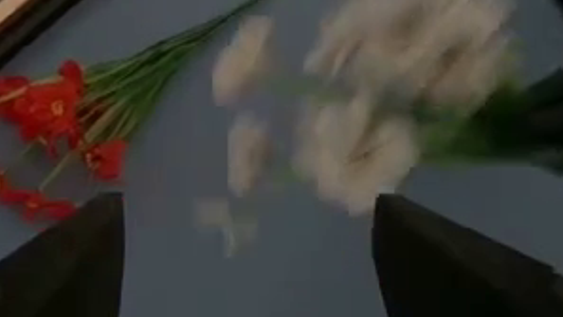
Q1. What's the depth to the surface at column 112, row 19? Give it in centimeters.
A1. Roughly 47.4 centimeters from the viewpoint.

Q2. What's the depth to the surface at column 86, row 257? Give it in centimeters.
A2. Roughly 7.8 centimeters from the viewpoint.

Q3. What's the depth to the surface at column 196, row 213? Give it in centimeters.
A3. Roughly 44.4 centimeters from the viewpoint.

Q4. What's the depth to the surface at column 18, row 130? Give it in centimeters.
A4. Roughly 41.1 centimeters from the viewpoint.

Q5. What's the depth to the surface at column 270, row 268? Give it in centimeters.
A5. Roughly 45.1 centimeters from the viewpoint.

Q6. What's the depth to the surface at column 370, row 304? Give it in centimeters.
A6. Roughly 46.9 centimeters from the viewpoint.

